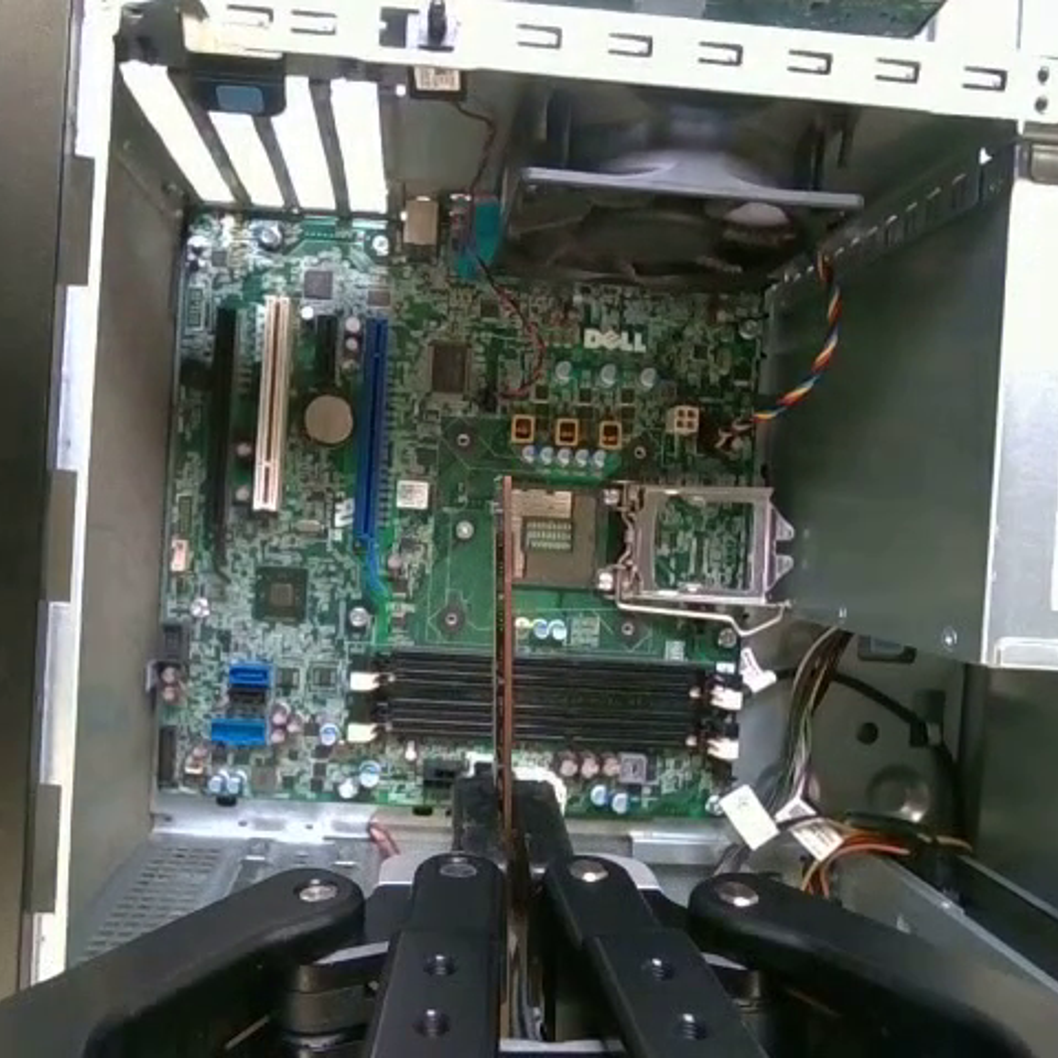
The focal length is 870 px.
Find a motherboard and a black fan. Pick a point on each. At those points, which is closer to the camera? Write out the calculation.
Motherboard: at (364, 384), depth ≈ 35.8 cm
Black fan: at (633, 186), depth ≈ 22.4 cm
Depths: 22.4 < 35.8
Answer: black fan
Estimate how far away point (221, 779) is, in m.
0.360
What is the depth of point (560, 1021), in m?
0.106
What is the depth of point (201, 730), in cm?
36.4
